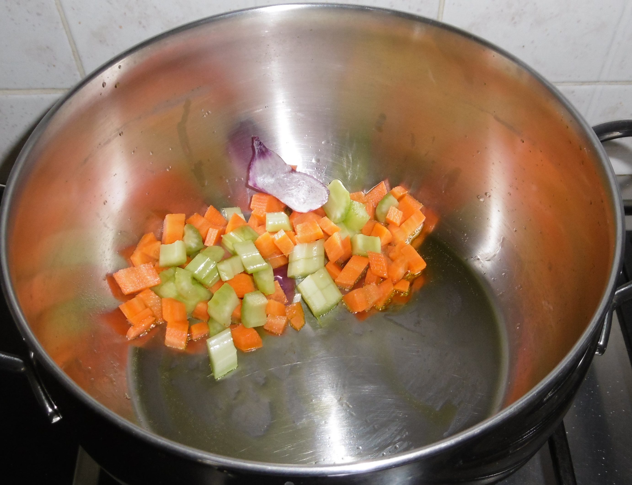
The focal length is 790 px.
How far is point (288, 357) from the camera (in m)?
0.329
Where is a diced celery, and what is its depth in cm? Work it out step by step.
Pixel: (222, 353)
Edges: (222, 331), (222, 376)
Apparent size = 376 - 331 = 45 px
True size ~ 1.9 cm
Depth = focal length * true size / apparent size = 790 * 1.9 / 45 = 33.4 cm
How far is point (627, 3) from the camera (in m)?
0.337
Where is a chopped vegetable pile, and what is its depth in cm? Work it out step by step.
Pixel: (247, 256)
Edges: (119, 307), (424, 218)
Apparent size = sqrt((424 - 119)**2 + (307 - 218)**2) = 318 px
True size ~ 14.2 cm
Depth = focal length * true size / apparent size = 790 * 14.2 / 318 = 35.3 cm
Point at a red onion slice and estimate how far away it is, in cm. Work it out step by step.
Pixel: (284, 180)
Edges: (251, 158), (322, 205)
Apparent size = sqrt((322 - 251)**2 + (205 - 158)**2) = 85 px
True size ~ 3.9 cm
Depth = focal length * true size / apparent size = 790 * 3.9 / 85 = 36.2 cm
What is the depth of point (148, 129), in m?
0.343
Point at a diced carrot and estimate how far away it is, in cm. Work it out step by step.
Pixel: (136, 278)
Edges: (116, 281), (159, 276)
Apparent size = sqrt((159 - 116)**2 + (281 - 276)**2) = 43 px
True size ~ 1.9 cm
Depth = focal length * true size / apparent size = 790 * 1.9 / 43 = 34.9 cm
